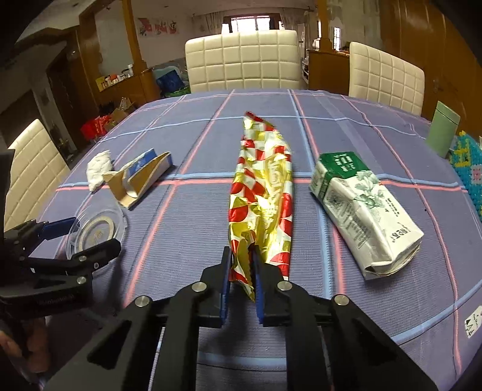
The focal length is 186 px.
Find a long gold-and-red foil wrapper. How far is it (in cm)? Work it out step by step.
Location: (262, 192)
Edges: (229, 206), (292, 206)
Apparent span = 292 - 229 = 63 px
Actual span ≈ 5.1 cm
Distance = focal length × actual span / apparent span = 186 × 5.1 / 63 = 15.1 cm
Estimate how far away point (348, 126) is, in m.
0.263
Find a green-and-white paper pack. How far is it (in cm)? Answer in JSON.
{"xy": [361, 210], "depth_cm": 10.4}
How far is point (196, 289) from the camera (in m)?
0.075
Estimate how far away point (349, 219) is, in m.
0.116
